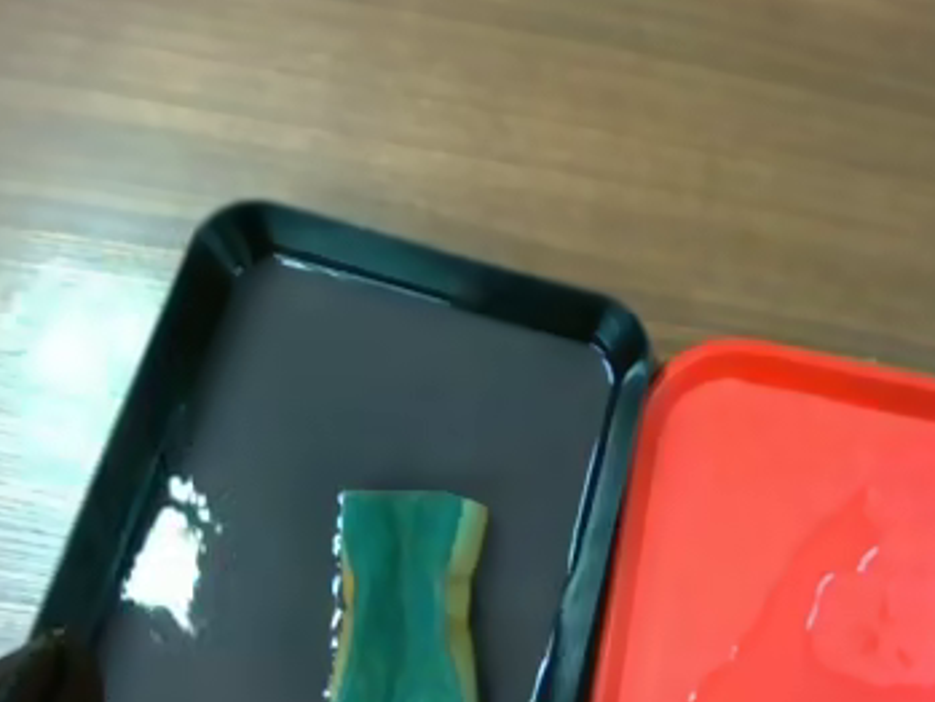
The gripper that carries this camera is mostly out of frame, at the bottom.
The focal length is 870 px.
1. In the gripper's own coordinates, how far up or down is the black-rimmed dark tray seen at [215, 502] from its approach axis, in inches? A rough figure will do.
Down: 5 in.
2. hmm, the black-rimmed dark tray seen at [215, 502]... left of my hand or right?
Left.
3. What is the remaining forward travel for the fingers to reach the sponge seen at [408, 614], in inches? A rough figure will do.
Approx. 7 in.
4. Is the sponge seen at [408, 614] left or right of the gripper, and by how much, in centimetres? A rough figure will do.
Left: 5 cm.
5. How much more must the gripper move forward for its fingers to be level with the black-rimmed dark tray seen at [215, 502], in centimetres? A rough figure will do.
Approx. 22 cm.
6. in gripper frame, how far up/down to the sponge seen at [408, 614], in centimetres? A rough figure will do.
Down: 15 cm.
